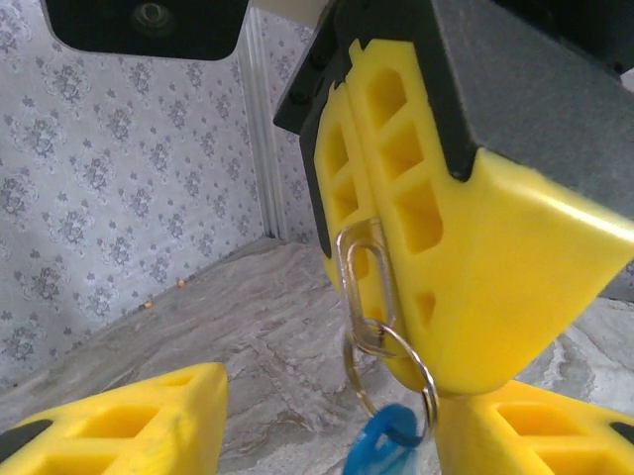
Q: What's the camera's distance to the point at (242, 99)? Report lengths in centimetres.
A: ~83.1 cm
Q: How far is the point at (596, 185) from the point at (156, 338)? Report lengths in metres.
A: ~0.609 m
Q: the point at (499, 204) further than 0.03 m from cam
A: yes
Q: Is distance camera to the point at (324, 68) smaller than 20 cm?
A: yes
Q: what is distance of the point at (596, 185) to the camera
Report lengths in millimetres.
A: ~59 mm
